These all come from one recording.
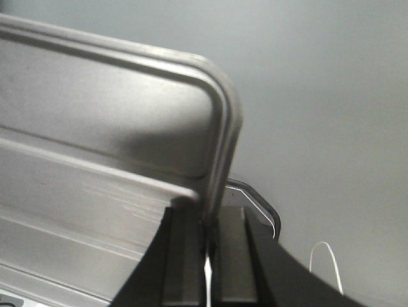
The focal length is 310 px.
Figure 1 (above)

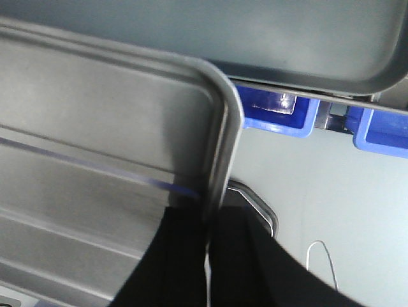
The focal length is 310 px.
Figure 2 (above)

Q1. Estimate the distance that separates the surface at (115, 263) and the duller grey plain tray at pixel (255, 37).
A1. About 167 millimetres

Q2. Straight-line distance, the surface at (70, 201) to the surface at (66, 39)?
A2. About 79 millimetres

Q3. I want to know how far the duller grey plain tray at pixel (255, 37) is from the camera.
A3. About 221 millimetres

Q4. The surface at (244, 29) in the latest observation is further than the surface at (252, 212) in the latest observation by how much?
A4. About 111 millimetres

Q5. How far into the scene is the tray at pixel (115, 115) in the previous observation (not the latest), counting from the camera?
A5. About 120 millimetres

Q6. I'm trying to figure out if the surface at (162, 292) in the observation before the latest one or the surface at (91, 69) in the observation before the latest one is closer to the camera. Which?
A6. The surface at (162, 292) in the observation before the latest one

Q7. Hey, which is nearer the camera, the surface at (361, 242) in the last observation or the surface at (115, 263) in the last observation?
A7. The surface at (115, 263) in the last observation

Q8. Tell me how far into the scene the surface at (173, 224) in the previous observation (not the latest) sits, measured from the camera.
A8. About 102 millimetres

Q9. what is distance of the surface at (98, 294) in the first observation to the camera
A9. About 180 millimetres

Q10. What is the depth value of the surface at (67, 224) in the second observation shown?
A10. About 163 millimetres

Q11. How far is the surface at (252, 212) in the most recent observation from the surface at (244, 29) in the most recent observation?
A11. About 151 millimetres

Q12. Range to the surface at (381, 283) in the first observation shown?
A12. About 958 millimetres

